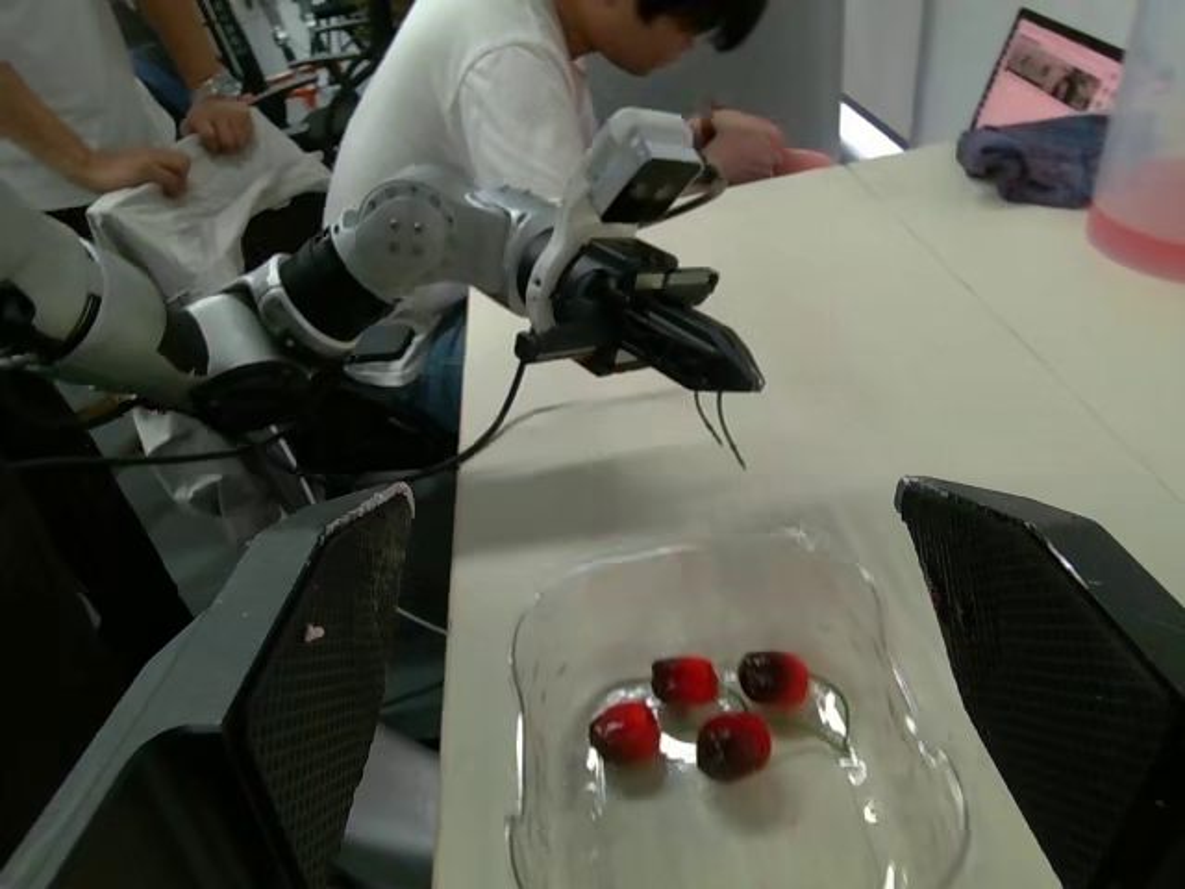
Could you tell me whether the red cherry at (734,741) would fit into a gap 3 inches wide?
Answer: Yes.
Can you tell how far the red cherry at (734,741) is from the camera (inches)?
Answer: 11.9 inches.
